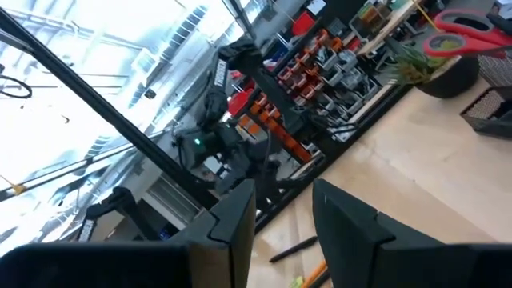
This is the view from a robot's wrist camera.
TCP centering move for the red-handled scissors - 26.8 cm right, 7.2 cm up
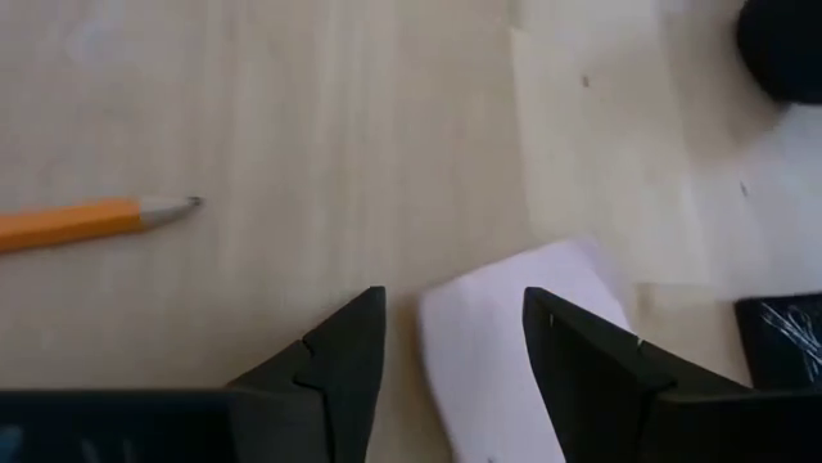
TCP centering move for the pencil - 6.8 cm left, 3.1 cm up
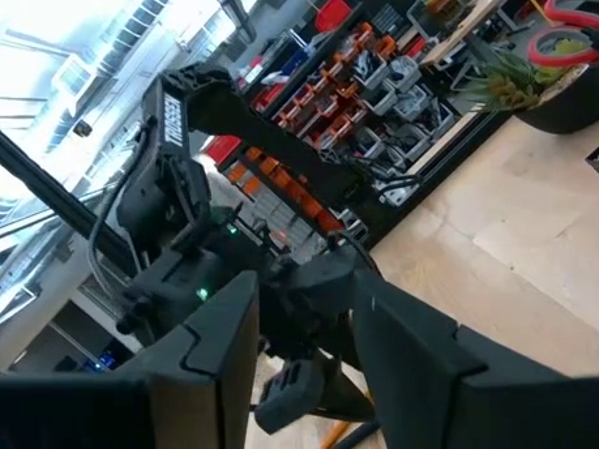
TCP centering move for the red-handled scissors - 24.7 cm right, 8.5 cm up
